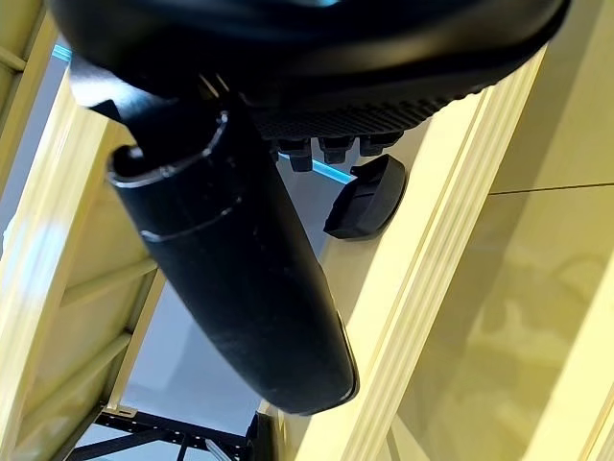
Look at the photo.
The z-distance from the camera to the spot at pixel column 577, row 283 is 0.478 m.
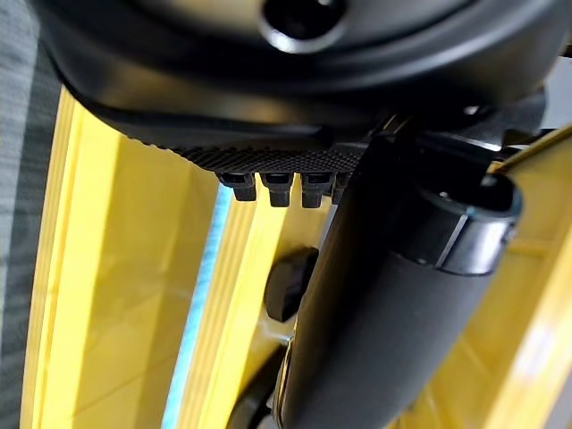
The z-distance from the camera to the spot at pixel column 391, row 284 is 0.058 m.
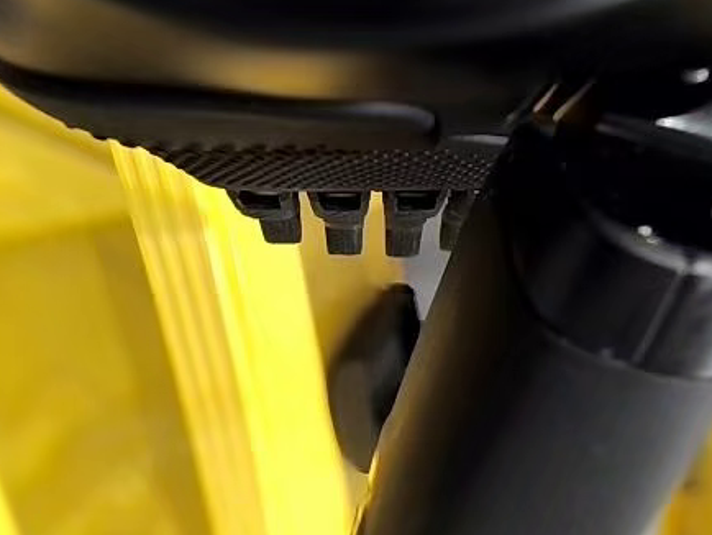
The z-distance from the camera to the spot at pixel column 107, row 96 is 0.063 m.
